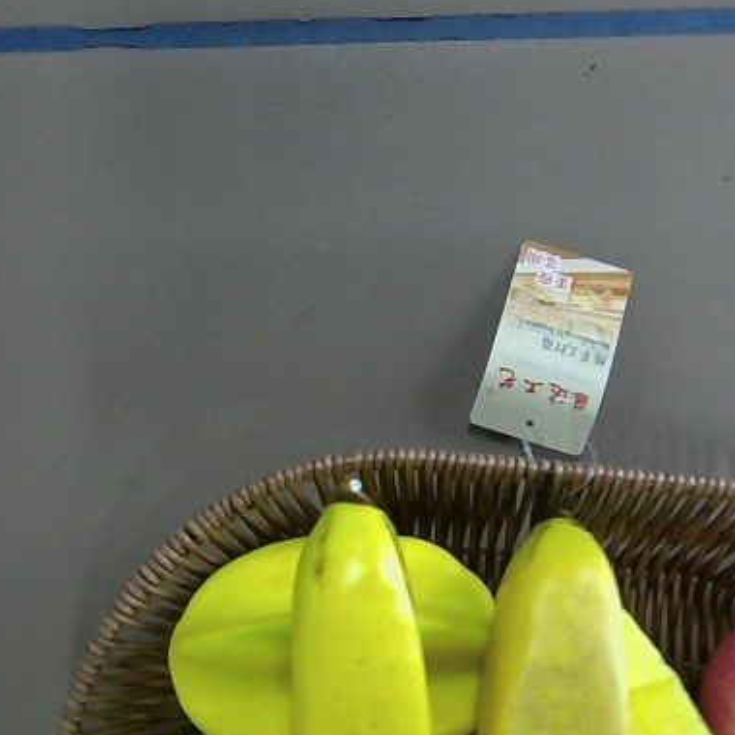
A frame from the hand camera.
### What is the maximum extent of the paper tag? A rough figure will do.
approx. 7 cm

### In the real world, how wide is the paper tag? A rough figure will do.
approx. 4 cm

